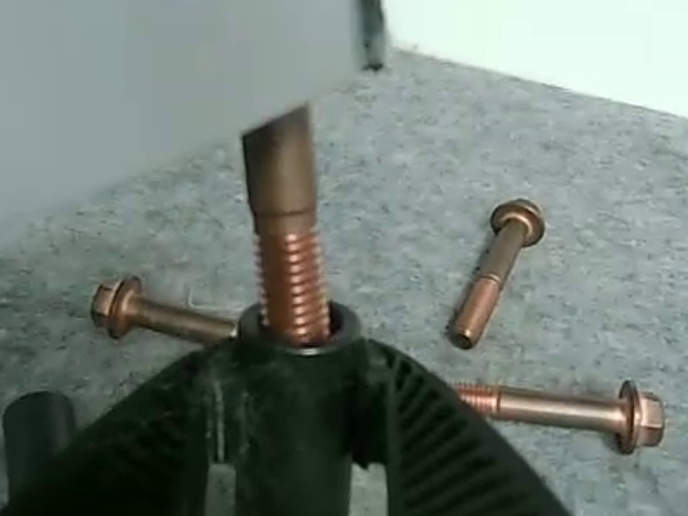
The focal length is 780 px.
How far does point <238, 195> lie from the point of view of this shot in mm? about 313 millimeters
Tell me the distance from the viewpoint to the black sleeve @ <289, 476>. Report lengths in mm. about 120 millimeters
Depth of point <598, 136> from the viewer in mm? about 384 millimeters
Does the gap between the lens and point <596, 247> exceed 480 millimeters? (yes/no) no
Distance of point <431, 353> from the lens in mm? about 252 millimeters
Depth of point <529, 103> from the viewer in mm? about 407 millimeters
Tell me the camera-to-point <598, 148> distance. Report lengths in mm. about 373 millimeters
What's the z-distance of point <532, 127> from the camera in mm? about 386 millimeters
